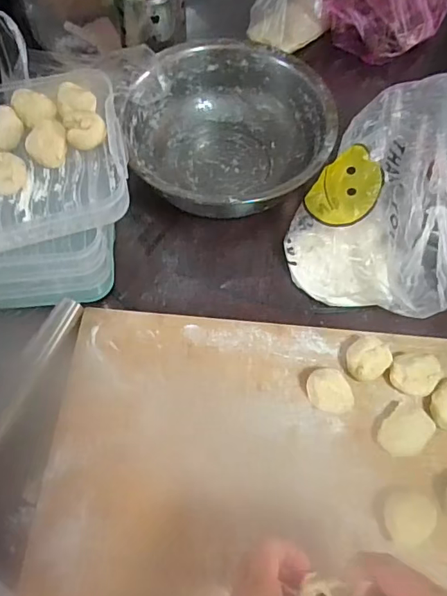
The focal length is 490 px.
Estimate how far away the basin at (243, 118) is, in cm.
67.8
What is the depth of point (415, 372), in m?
0.520
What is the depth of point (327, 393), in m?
0.508
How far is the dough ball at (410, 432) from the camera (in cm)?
51.3
